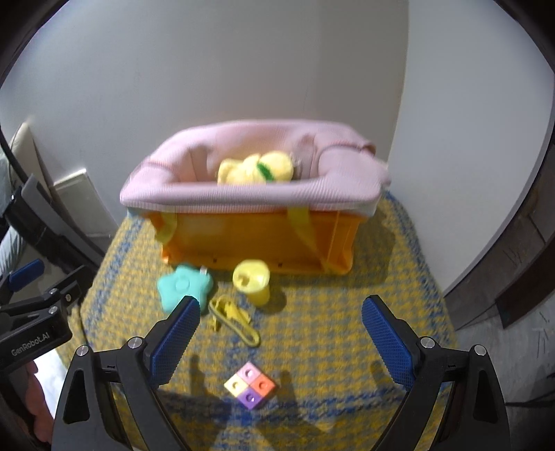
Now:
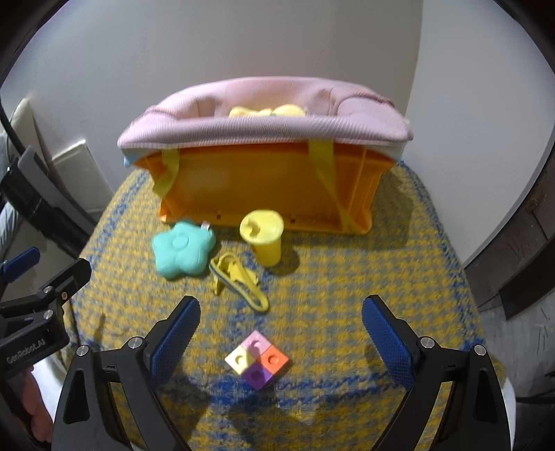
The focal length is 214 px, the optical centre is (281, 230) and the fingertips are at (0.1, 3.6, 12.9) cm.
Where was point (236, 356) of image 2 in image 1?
[232, 382]
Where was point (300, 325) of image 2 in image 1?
[286, 356]
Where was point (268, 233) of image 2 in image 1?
[256, 283]
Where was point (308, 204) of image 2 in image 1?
[292, 251]
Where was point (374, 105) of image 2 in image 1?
[352, 156]
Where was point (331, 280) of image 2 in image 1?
[313, 317]
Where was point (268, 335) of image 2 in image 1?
[259, 365]
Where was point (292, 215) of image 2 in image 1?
[279, 260]
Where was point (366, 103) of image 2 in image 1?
[345, 154]
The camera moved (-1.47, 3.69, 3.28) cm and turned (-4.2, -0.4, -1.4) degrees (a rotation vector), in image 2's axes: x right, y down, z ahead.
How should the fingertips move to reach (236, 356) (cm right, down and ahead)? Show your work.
Match in image 1: (232, 382)
Lens distortion: too large to triangulate
Depth by eye ≈ 16.2 cm
Right of the camera ≈ -4.0 cm
Down from the camera ≈ 11.1 cm
Offset = (right, down, depth) − fingertips = (-4.0, 11.1, 16.2) − (0.1, 3.6, 12.9) = (-4.1, 7.5, 3.3) cm
Between the fingers? no
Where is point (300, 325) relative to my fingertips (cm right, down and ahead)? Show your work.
Match in image 1: (286, 356)
Lens distortion: significant, but it mostly cancels in the depth
Corrected for the turn = (286, 356) rotated by (4.2, 0.4, 1.4) degrees = (284, 336)
Shift in x = 284 − 300 = -16 px
Pixels from centre = 284 − 281 = 3 px
Depth = (focal length × move right − pixels from centre × move ahead) ÷ shift = (214 × (-1.47) − 3 × 3.28) ÷ (-16) = (-314.58 − 9.84) ÷ (-16) = -324.42 ÷ (-16) = 20.3 cm
Right of the camera ≈ 1.9 cm
Down from the camera ≈ 9.7 cm
Offset = (right, down, depth) − fingertips = (1.9, 9.7, 20.3) − (0.1, 3.6, 12.9) = (1.8, 6.1, 7.4) cm
Between the fingers? no
